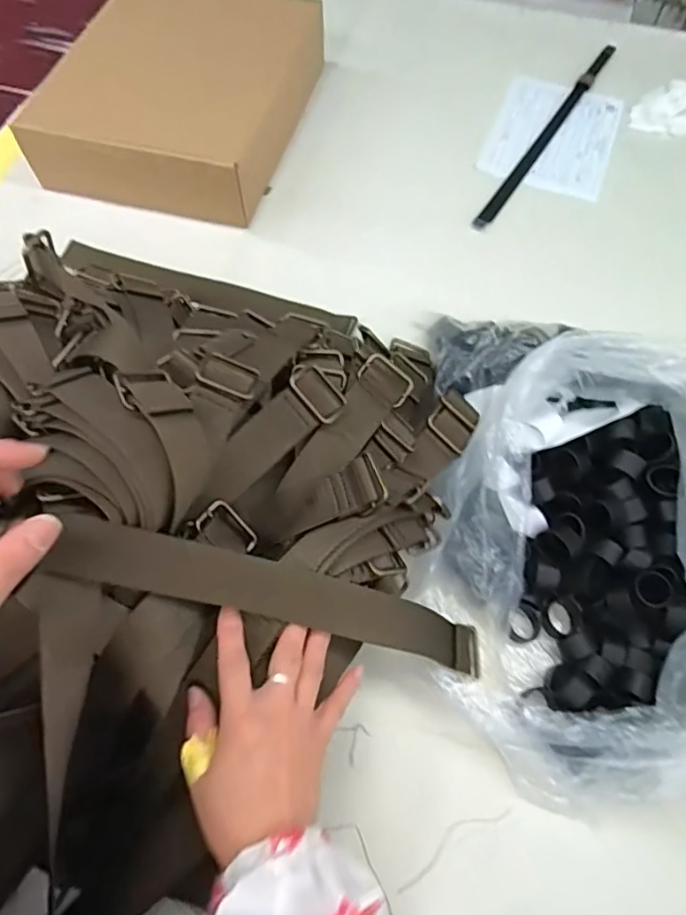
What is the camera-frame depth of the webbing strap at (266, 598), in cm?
37.5
